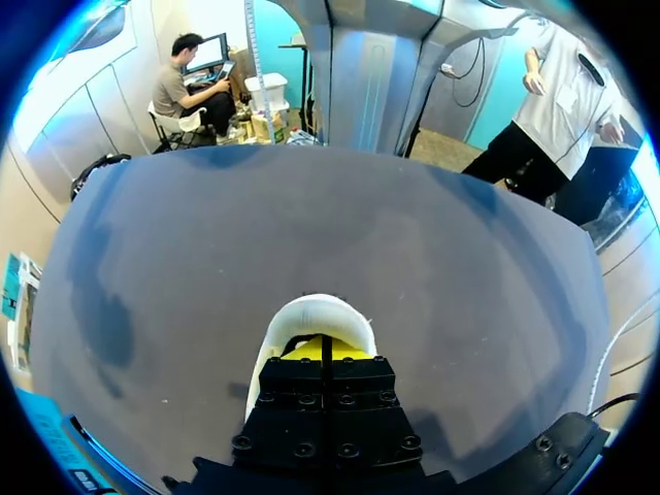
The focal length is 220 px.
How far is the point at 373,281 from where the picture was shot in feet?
0.73

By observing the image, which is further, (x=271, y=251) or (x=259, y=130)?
(x=259, y=130)

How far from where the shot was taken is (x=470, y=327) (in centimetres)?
19.5

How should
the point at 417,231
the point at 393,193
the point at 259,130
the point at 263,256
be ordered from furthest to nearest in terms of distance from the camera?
the point at 259,130, the point at 393,193, the point at 417,231, the point at 263,256

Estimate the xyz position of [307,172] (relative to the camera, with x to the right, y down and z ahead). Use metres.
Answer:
(-0.029, -0.115, 0.299)

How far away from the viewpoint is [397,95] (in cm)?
45.6

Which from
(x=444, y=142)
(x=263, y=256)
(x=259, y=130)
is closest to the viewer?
(x=263, y=256)

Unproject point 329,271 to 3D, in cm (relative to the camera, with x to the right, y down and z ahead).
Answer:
(0.1, 2.0, 22.5)

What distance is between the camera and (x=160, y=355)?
0.17 meters

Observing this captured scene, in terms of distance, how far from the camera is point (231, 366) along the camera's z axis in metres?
0.17

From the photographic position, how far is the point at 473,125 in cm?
159.9

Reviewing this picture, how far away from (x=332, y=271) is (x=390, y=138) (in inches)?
22.06

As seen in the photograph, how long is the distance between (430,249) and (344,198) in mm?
125

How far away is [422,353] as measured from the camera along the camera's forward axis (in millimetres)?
184

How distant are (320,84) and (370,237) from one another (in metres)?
0.56

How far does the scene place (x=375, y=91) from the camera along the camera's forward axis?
434 mm

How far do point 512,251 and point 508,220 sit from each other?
6.8 centimetres

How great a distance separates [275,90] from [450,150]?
5.403ft

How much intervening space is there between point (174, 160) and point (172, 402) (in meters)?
0.41

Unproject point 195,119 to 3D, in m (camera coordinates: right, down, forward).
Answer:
(-0.990, -0.996, 1.178)

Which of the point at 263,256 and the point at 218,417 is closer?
the point at 218,417

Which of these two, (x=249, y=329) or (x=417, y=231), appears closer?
(x=249, y=329)

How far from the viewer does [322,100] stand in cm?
56.1
